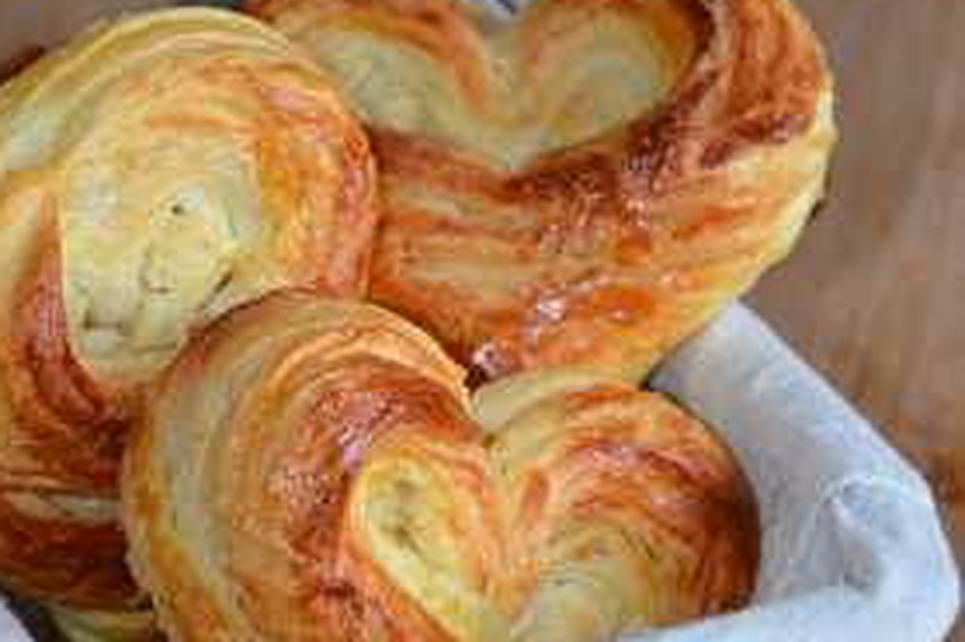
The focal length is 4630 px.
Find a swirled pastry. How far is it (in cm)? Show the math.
Pixel: (407, 508)
Edges: (123, 494), (754, 522)
Apparent size = √((754 - 123)² + (522 - 494)²) = 632 px
True size ≈ 8.8 cm
Distance from the camera = focal length · true size / apparent size = 4630 · 8.8 / 632 = 64.5 cm
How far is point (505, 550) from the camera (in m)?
0.66
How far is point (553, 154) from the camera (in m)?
0.72
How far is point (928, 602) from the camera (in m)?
0.65
